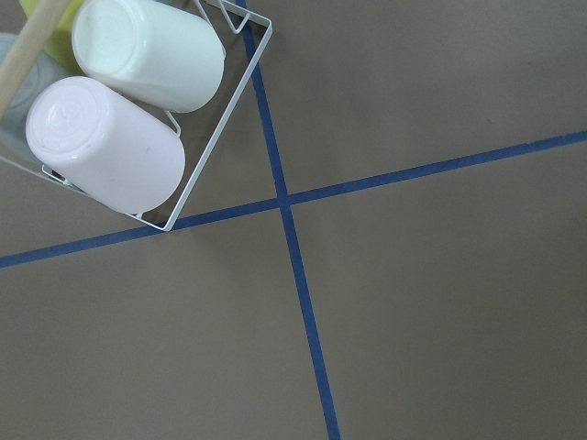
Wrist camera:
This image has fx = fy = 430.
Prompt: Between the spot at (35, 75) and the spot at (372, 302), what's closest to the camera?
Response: spot at (35, 75)

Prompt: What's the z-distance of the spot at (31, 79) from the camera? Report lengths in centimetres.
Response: 25.8

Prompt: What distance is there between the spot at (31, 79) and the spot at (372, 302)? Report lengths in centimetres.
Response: 30.6

